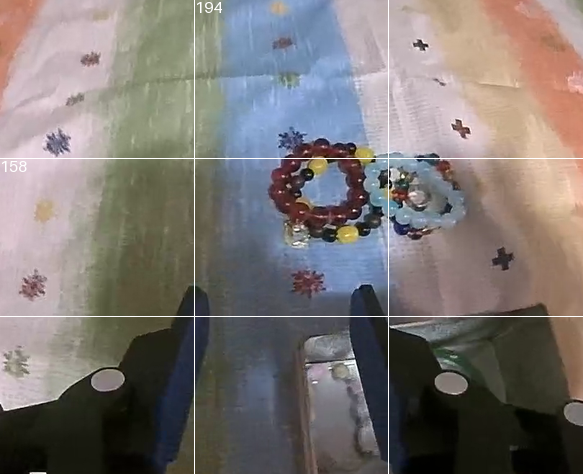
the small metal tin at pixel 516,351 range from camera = 221 millimeters.
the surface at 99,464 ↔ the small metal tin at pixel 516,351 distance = 227 millimeters.
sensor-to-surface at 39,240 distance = 276 millimeters.
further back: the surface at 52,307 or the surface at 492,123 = The surface at 492,123.
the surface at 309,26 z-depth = 392 millimeters.
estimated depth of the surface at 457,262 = 293 millimeters.
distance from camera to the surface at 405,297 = 282 millimeters.
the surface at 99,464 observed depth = 58 millimeters.
